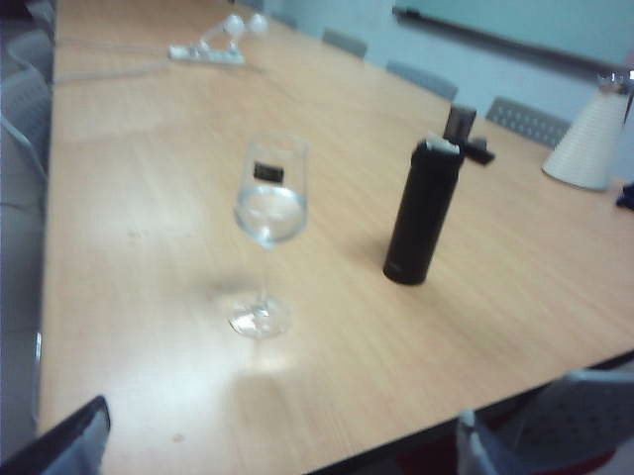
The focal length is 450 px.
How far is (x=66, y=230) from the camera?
64.2 cm

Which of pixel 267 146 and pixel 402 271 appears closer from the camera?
pixel 267 146

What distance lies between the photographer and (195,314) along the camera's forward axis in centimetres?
52.9

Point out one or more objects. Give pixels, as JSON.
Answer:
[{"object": "glass", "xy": [269, 204]}]

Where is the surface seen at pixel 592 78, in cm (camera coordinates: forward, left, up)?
(233.5, -138.3, 82.9)

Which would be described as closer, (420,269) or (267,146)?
(267,146)

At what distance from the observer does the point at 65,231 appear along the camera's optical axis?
63.9cm

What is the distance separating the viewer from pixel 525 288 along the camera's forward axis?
691 mm

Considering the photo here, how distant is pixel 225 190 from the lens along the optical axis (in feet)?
2.721

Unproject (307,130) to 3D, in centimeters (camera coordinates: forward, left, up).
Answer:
(123.5, 4.9, 29.9)

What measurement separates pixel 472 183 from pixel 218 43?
1573 millimetres

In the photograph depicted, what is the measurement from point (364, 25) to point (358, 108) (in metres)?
3.150

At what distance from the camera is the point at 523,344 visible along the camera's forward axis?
571 mm

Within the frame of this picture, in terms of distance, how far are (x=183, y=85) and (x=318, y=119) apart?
1.494ft

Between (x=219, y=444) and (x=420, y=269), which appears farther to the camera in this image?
(x=420, y=269)

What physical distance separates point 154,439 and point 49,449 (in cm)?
34.9

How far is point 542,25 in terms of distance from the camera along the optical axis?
2574mm

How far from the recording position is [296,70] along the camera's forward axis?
1915 millimetres
